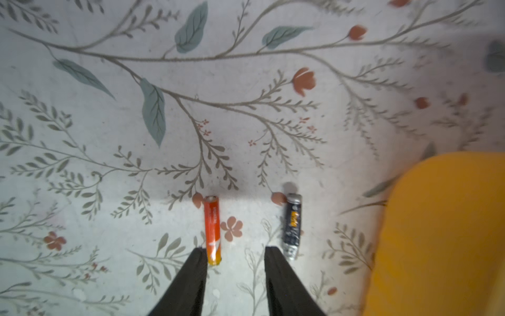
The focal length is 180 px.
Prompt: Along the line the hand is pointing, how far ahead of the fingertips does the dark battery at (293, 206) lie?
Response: 3 centimeters

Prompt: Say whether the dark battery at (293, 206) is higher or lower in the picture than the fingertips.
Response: higher

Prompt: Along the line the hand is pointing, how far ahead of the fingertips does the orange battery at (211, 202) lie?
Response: 3 centimeters

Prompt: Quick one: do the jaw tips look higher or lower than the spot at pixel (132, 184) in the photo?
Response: lower

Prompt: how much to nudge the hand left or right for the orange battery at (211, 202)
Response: left 2 centimeters

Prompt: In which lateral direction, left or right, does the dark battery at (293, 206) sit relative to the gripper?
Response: right

